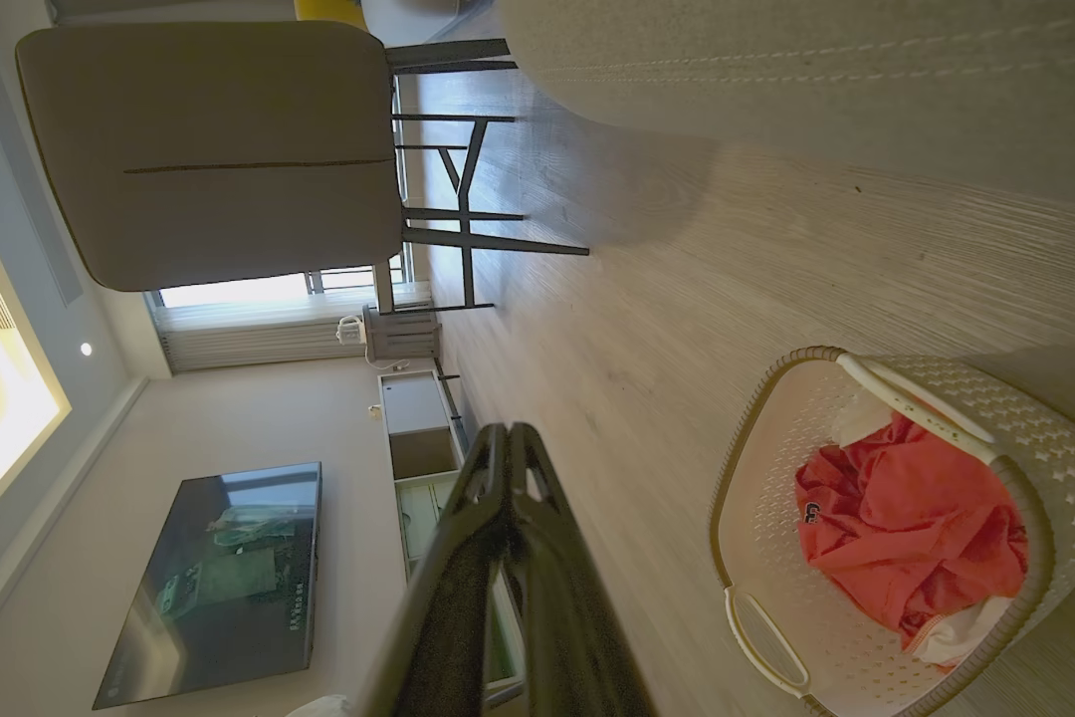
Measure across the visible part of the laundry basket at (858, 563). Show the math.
Physical size ≈ 31.5 cm
Edge pixels: (771, 680), (997, 379)
Size in the image = √((997 − 771)² + (680 − 379)²) = 376 px
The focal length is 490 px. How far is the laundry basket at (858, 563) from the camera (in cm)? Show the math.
Distance = focal length × physical size ÷ size in the image = 490 × 31.5 ÷ 376 = 41.1 cm
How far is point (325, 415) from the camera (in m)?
3.060
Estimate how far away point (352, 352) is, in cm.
351.6
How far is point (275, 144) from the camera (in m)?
0.832
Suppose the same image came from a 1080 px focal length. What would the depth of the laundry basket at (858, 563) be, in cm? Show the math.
Distance = focal length × physical size ÷ size in the image = 1080 × 31.5 ÷ 376 = 90.5 cm
